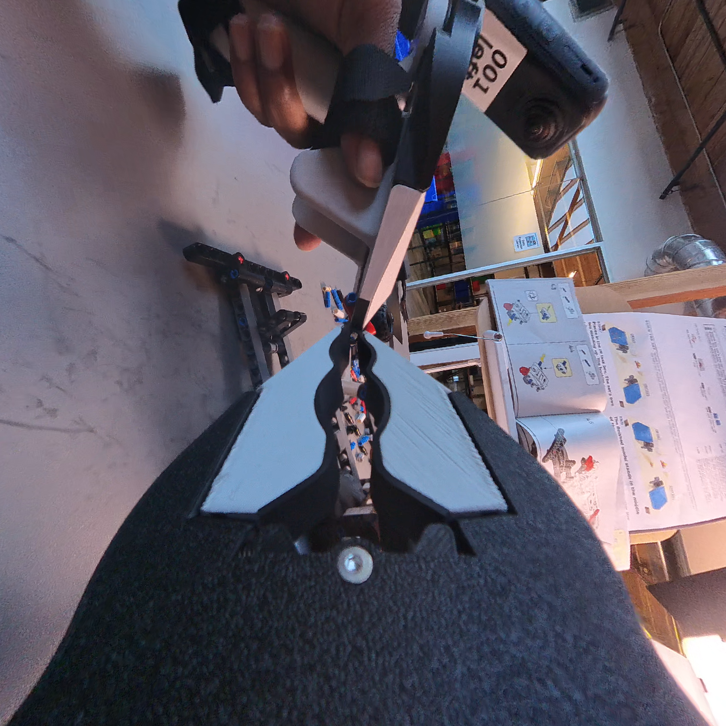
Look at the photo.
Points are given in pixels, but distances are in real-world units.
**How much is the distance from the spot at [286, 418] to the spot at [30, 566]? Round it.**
9 cm

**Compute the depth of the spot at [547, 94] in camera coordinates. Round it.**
17 cm

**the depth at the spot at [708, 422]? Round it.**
46 cm

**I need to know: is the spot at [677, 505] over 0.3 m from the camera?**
Yes

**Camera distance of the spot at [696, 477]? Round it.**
43 cm

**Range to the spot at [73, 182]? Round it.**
11 cm

